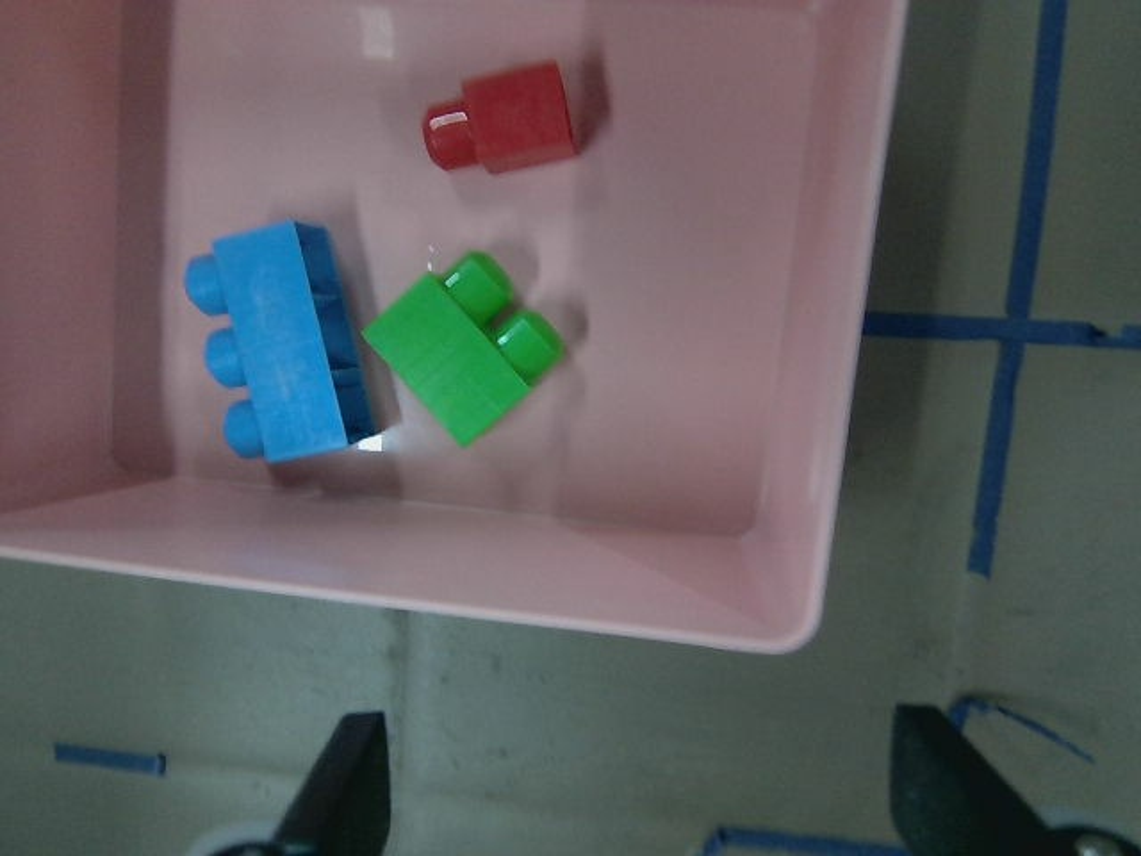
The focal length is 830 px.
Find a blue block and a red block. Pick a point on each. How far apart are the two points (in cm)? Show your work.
Blue block: pixel (287, 348), depth: about 34.0 cm
Red block: pixel (508, 123), depth: about 31.8 cm
Difference across the image: about 12.5 cm
Depth difference = 34.0 - 31.8 = 2.2 cm
Straight-line distance = sqrt(difference across the image^2 + depth difference^2) = sqrt(12.5^2 + 2.2^2) = 12.7 cm
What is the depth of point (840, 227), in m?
0.268
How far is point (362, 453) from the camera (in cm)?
37.7
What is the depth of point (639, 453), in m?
0.360
